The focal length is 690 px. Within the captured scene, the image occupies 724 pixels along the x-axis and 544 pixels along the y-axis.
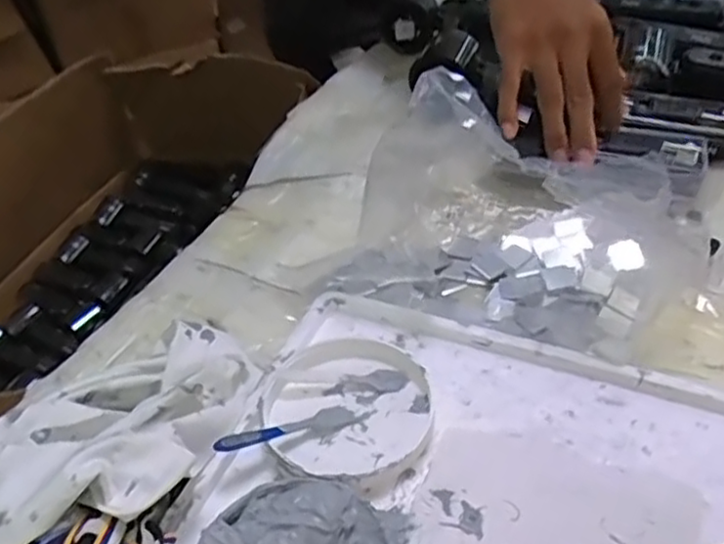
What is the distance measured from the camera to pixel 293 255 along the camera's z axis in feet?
1.771

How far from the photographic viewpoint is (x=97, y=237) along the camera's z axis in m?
1.053

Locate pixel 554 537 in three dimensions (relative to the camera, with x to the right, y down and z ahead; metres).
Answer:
(0.096, 0.132, 0.341)

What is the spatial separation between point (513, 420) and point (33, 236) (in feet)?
2.795

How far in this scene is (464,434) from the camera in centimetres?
38.8

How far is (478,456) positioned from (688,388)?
0.128m

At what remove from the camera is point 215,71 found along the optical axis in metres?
1.002

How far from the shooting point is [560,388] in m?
0.408

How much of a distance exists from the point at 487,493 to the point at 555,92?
0.296 meters

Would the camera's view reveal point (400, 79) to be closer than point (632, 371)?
No

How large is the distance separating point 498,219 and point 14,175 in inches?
28.75

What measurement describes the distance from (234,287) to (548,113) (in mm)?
269

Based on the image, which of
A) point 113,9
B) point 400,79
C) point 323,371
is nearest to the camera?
point 323,371

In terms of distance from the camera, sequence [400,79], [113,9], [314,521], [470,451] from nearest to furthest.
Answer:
[314,521] < [470,451] < [400,79] < [113,9]

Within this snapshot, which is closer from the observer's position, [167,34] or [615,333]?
[615,333]

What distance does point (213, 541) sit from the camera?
13.38 inches

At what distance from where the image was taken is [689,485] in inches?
13.93

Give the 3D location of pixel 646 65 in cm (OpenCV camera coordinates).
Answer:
(23.3, -16.9, 56.3)

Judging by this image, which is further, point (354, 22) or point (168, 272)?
point (354, 22)

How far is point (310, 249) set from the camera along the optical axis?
544 millimetres

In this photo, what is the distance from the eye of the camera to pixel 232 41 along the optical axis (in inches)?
68.10

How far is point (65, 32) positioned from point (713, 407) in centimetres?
152.5

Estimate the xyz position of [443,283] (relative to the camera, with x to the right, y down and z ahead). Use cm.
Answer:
(6.0, 0.8, 51.1)
